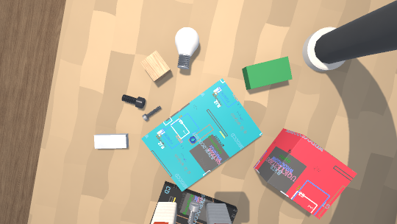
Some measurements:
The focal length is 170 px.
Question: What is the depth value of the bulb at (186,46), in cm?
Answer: 34.1 centimetres.

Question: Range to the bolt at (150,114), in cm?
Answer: Estimated at 38.2 centimetres.

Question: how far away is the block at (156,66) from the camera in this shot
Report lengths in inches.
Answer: Depth: 13.9 inches.

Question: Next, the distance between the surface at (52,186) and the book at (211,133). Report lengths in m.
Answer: Around 0.406 metres.

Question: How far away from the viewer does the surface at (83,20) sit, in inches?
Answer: Somewhere near 14.6 inches.

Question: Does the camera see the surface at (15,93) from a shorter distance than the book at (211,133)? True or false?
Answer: False.

